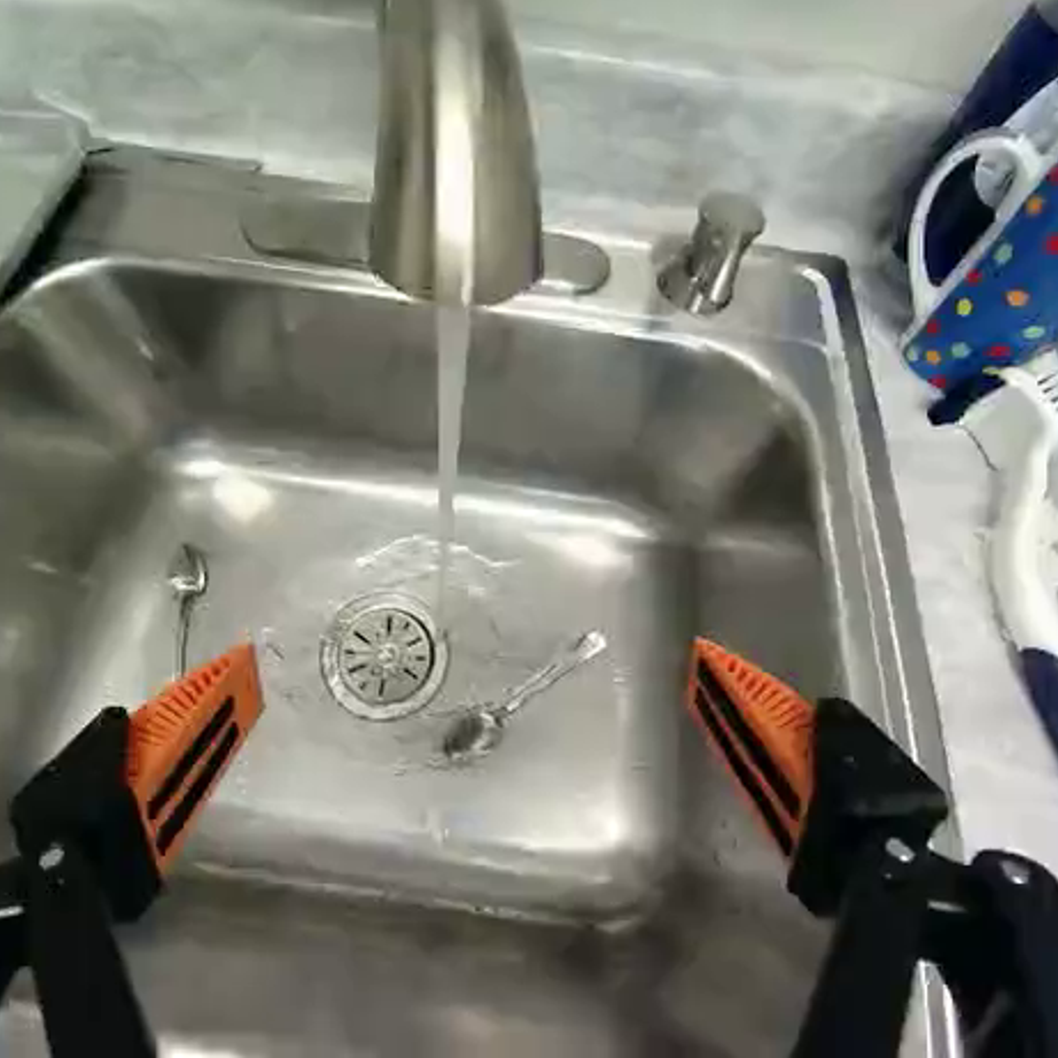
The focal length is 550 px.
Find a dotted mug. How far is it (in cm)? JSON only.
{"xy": [1008, 306], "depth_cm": 30.0}
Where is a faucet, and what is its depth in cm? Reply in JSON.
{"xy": [457, 203], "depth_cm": 14.4}
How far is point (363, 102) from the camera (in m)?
0.38
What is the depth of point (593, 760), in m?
0.45
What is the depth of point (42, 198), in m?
0.36
